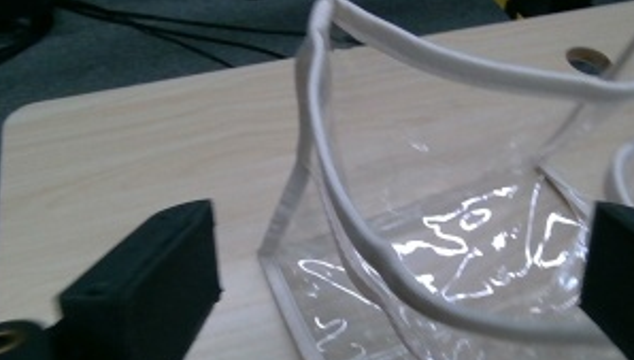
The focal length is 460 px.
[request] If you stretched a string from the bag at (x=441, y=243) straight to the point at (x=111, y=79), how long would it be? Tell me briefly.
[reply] Looks like 130.6cm.
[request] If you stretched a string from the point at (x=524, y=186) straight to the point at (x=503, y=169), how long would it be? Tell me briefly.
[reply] Looks like 2.3cm.
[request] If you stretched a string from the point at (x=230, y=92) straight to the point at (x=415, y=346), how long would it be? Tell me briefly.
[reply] Looks like 27.4cm.
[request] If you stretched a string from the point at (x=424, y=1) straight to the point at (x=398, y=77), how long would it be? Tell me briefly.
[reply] Looks like 142.1cm.
